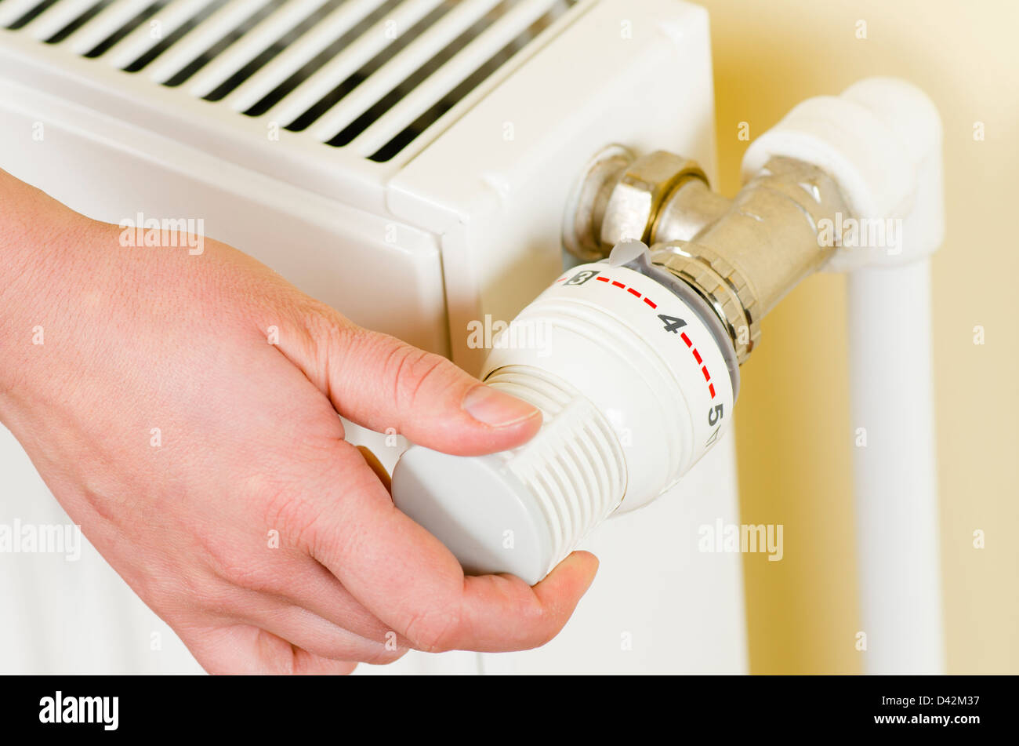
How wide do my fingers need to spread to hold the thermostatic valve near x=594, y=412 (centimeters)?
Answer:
approximately 4.8 cm
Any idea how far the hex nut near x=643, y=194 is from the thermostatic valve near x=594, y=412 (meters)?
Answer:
approximately 0.074 m
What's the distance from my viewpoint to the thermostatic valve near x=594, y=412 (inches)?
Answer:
approximately 16.2 in
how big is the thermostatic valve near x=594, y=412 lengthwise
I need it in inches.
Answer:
approximately 3.0 in
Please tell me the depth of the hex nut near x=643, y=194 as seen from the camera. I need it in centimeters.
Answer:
approximately 46.4 cm
